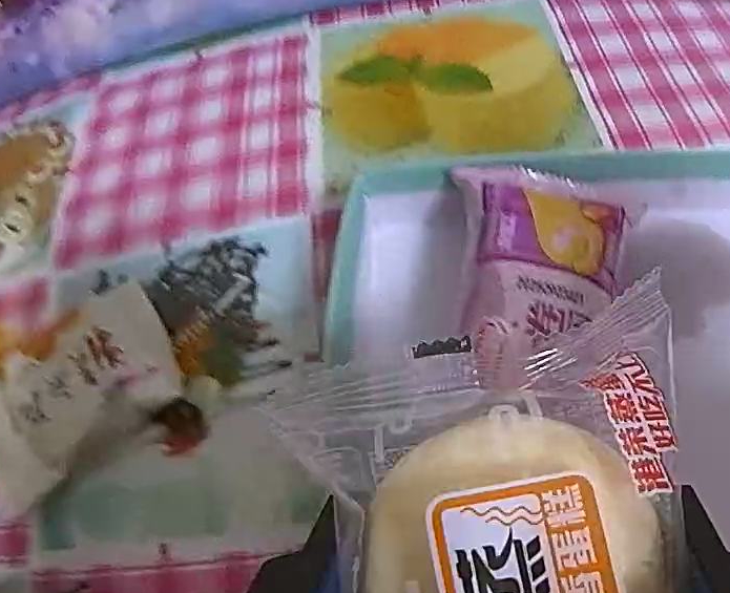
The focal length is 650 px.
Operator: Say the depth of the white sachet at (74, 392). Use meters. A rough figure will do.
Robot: The camera is 0.21 meters from the white sachet at (74, 392).
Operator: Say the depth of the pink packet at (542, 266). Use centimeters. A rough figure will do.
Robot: Estimated at 17 centimeters.
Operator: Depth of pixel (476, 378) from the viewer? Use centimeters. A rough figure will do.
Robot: 11 centimeters or so.
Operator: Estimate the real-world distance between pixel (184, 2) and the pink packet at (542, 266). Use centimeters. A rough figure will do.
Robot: About 25 centimeters, straight-line.
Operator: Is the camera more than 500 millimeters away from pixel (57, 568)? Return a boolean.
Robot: False
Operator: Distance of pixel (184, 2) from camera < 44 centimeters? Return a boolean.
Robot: True
